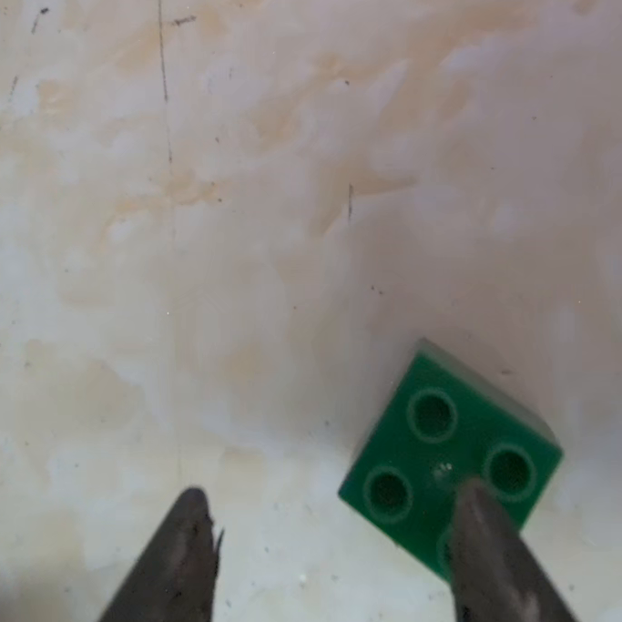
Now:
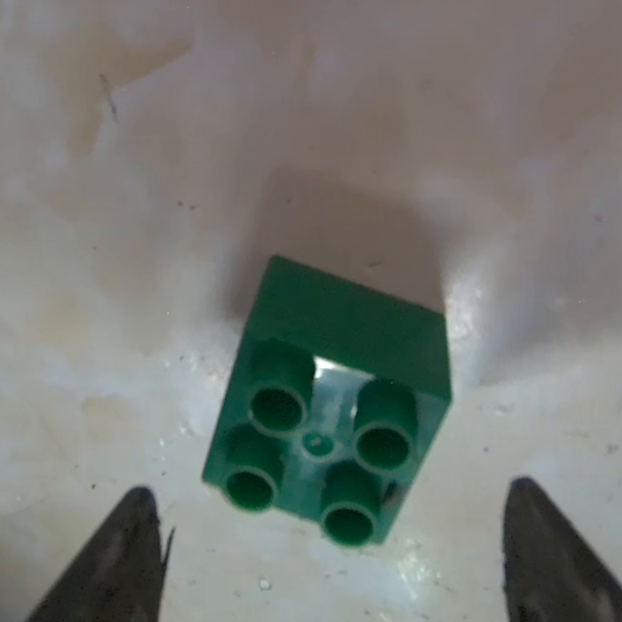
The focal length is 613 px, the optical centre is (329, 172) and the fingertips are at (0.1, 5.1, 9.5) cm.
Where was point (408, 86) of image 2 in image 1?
[552, 244]
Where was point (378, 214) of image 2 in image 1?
[518, 331]
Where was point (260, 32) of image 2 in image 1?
[463, 185]
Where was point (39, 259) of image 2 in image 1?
[248, 307]
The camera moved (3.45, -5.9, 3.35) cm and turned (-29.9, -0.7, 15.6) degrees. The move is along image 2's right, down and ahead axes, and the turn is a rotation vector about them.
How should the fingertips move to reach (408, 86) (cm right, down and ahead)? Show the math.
Same point in image 1: (552, 244)
Lens distortion: small
Without the rotation = (552, 244) rotated by (29.9, 0.7, -15.6) degrees = (550, -162)
Parallax in y = -162 - 86 = -248 px
Pixels from centre = -162 - 172 = -334 px
Depth = (focal length * move down - pixels from centre * move ahead) / parallax = (613 * (-5.9) - (-334) * 3.35) / (-248) = (-3616.7 - (-1118.9)) / (-248) = -2497.8 / (-248) = 10.1 cm
Right of the camera = (x - centre x) * depth / focal length = (408 - 329) * 10.1 / 613 = 1.3 cm
Down from the camera = (y - centre y) * depth / focal length = (86 - 172) * 10.1 / 613 = -1.4 cm
Offset = (right, down, depth) - fingertips = (1.3, -1.4, 10.1) - (0.1, 5.1, 9.5) = (1.2, -6.5, 0.6) cm
Would closing now pinch that exact spot? no
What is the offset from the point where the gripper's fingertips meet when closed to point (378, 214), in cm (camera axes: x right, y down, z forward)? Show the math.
Same point in image 1: (518, 331)
Lens distortion: small
Without the rotation = (518, 331) rotated by (29.9, 0.7, -15.6) degrees = (523, -53)
Parallax in y = -53 - 214 = -267 px
Pixels from centre = -53 - 172 = -225 px
Depth = (focal length * move down - pixels from centre * move ahead) / parallax = (613 * (-5.9) - (-225) * 3.35) / (-267) = (-3616.7 - (-753.75)) / (-267) = -2862.95 / (-267) = 10.7 cm
Right of the camera = (x - centre x) * depth / focal length = (378 - 329) * 10.7 / 613 = 0.9 cm
Down from the camera = (y - centre y) * depth / focal length = (214 - 172) * 10.7 / 613 = 0.7 cm
Offset = (right, down, depth) - fingertips = (0.9, 0.7, 10.7) - (0.1, 5.1, 9.5) = (0.8, -4.4, 1.2) cm
Would closing now pinch that exact spot? no
